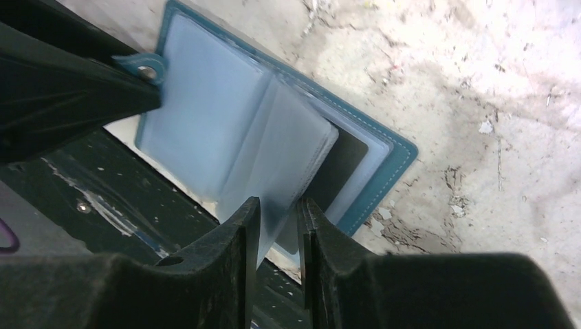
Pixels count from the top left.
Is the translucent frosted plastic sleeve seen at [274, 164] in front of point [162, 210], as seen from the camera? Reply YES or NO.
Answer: YES.
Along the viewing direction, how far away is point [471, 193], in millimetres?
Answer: Approximately 152 millimetres.
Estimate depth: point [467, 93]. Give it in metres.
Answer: Approximately 0.138 metres.
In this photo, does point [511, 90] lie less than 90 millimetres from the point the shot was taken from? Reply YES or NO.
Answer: NO.
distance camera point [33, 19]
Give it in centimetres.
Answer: Approximately 13.8 centimetres.
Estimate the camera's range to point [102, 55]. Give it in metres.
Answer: Approximately 0.163 metres.
